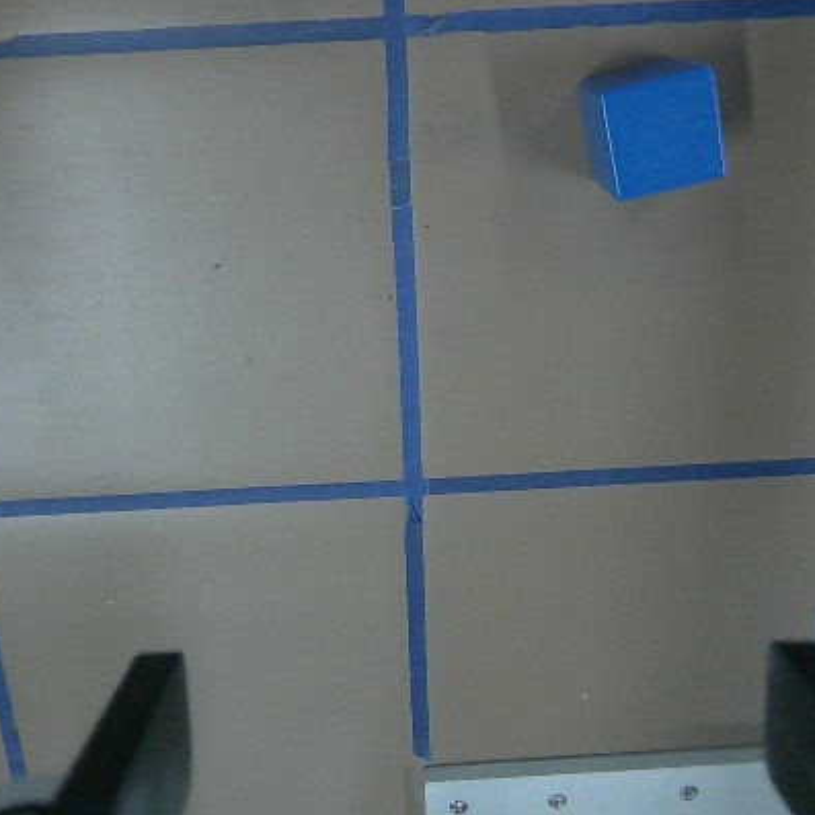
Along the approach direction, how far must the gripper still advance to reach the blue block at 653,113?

10.3 inches.

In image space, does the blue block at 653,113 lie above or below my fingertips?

Above.

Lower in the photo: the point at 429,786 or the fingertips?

The point at 429,786.

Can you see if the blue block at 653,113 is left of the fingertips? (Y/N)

N.

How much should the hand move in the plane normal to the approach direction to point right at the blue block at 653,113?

3.7 inches right, 4.7 inches up.

